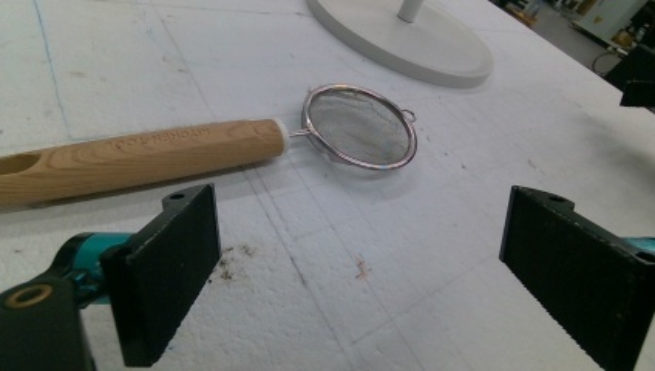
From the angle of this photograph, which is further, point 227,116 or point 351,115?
point 351,115

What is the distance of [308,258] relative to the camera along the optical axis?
0.142 m

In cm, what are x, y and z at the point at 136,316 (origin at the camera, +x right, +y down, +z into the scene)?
(-3.5, 2.4, 6.1)

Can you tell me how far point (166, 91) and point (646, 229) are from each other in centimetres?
34.5

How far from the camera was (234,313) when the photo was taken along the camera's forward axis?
0.390ft

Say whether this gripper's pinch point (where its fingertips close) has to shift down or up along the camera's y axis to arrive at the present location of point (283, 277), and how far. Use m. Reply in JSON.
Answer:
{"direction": "down", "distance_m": 0.029}

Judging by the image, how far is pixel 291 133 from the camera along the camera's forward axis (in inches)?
7.08

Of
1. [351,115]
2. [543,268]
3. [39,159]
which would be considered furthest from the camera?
[351,115]

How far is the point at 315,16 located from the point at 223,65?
0.135 m

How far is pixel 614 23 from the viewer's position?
3061mm

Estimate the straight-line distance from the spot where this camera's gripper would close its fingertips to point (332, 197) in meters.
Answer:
0.057

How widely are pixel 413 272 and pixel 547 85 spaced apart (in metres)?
0.363

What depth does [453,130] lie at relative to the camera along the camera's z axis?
25.3 cm

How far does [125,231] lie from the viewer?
0.125 meters

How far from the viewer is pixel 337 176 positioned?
0.181m

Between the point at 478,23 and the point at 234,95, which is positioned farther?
the point at 478,23

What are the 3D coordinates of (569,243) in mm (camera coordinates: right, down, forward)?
(53, 13, 73)

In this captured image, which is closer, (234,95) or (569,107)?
(234,95)

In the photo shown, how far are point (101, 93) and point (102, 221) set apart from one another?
7.7 cm

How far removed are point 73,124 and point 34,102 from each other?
0.020 metres

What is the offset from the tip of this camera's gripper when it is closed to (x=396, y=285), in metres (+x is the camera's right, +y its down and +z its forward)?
(0.021, 0.037, 0.035)

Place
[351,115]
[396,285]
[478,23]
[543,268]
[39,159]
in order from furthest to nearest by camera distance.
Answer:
[478,23], [351,115], [396,285], [39,159], [543,268]

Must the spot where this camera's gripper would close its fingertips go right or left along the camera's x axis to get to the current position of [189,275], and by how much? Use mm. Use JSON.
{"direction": "left", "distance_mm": 43}

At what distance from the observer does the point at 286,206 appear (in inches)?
6.18

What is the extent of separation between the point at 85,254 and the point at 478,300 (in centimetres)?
15.5

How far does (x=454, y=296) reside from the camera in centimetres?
15.4

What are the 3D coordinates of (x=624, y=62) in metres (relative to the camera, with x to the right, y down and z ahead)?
(1.937, -0.801, 2.171)
